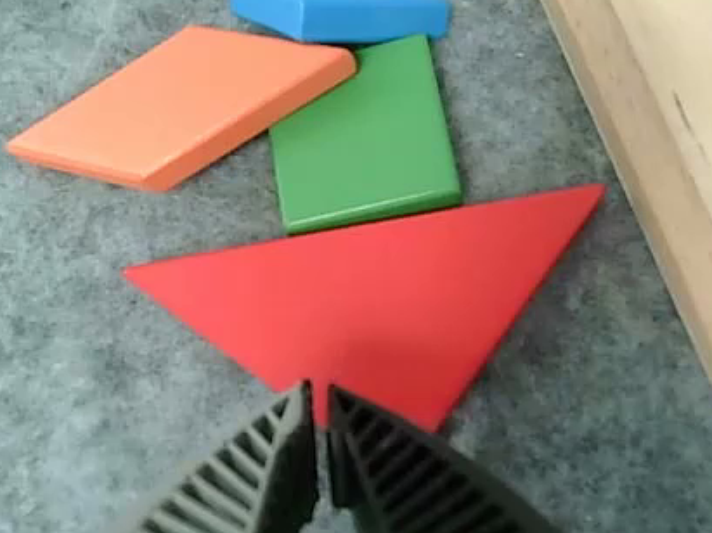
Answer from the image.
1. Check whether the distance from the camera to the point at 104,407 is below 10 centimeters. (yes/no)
no
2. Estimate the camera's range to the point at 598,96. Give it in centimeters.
Depth: 15.5 centimeters.
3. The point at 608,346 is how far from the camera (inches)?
5.9 inches, roughly.
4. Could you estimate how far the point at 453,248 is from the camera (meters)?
0.151 meters or so.
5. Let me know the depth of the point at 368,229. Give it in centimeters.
15.5 centimeters.
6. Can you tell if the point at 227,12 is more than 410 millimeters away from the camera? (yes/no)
no
